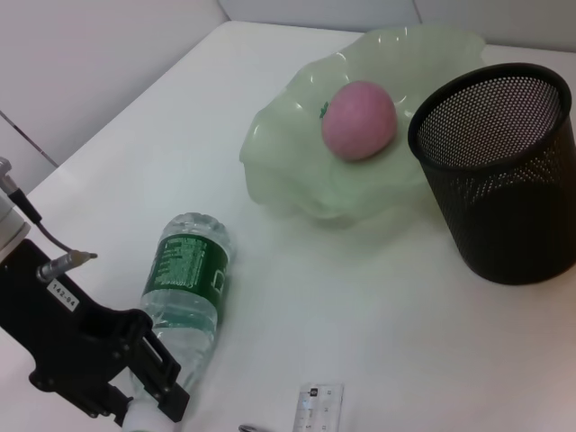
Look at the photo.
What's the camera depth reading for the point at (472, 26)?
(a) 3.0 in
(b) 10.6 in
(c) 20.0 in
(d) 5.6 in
(c) 20.0 in
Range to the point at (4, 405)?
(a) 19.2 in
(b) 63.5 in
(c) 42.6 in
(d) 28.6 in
(a) 19.2 in
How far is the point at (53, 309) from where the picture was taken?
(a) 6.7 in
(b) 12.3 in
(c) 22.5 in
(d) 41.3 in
(b) 12.3 in
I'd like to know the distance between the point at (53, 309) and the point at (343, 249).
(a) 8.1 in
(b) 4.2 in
(a) 8.1 in
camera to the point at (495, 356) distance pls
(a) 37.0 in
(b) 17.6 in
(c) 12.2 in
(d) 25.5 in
(c) 12.2 in
